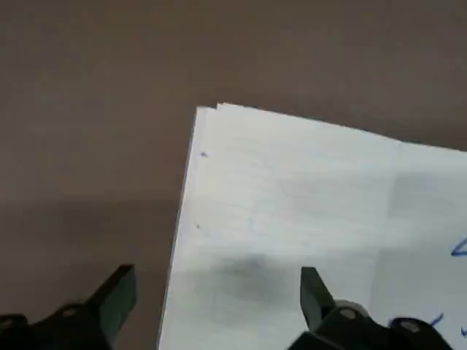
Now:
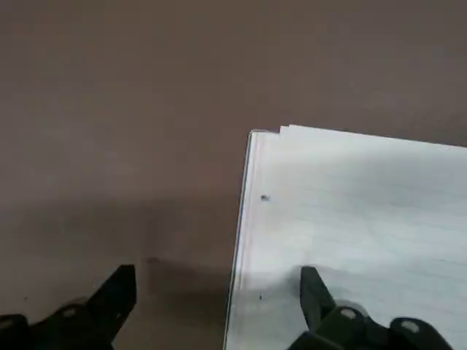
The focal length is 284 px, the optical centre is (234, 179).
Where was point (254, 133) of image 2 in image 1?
[198, 109]
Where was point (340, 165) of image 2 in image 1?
[257, 134]
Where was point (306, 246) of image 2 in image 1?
[232, 189]
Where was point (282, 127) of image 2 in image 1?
[218, 104]
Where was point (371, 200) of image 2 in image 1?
[278, 159]
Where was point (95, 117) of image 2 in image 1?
[82, 89]
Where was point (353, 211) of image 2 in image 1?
[265, 166]
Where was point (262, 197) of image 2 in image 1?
[202, 154]
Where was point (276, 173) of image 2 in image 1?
[213, 137]
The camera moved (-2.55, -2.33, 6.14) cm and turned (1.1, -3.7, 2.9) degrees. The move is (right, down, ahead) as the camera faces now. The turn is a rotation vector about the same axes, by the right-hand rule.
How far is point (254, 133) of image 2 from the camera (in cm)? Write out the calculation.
In image 1: (198, 109)
Lens distortion: small
Without the rotation = (198, 109) rotated by (-1.1, 3.7, -2.9) degrees = (213, 117)
Disparity in x = 213 - 254 = -41 px
Pixels from centre = 213 - 234 = -21 px
Depth = (focal length * move right - pixels from centre * move ahead) / disparity = (284 * (-2.55) - (-21) * 6.14) / (-41) = (-724.2 - (-128.94)) / (-41) = -595.26 / (-41) = 14.5 cm
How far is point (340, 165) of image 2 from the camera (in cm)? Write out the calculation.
In image 1: (257, 134)
Lens distortion: small
Without the rotation = (257, 134) rotated by (-1.1, 3.7, -2.9) degrees = (273, 138)
Disparity in x = 273 - 340 = -67 px
Pixels from centre = 273 - 234 = 39 px
Depth = (focal length * move right - pixels from centre * move ahead) / disparity = (284 * (-2.55) - 39 * 6.14) / (-67) = (-724.2 - 239.46) / (-67) = -963.66 / (-67) = 14.4 cm
